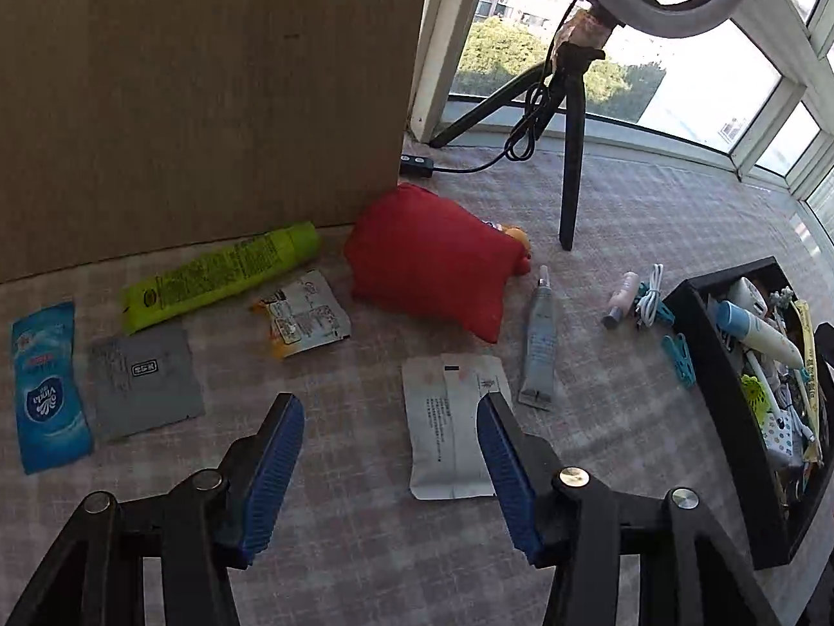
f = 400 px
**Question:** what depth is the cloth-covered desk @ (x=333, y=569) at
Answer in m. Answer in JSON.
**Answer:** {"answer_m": 0.179}

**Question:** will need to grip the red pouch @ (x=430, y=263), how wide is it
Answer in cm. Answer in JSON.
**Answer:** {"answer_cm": 11.3}

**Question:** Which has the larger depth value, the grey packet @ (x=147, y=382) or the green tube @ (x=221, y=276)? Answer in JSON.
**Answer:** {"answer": "green tube"}

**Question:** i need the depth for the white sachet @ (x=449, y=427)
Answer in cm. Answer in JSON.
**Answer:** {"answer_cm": 23.9}

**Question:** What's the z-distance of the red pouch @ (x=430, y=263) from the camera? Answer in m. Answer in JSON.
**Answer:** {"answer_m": 0.254}

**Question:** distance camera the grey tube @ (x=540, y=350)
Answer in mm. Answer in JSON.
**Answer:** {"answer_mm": 276}

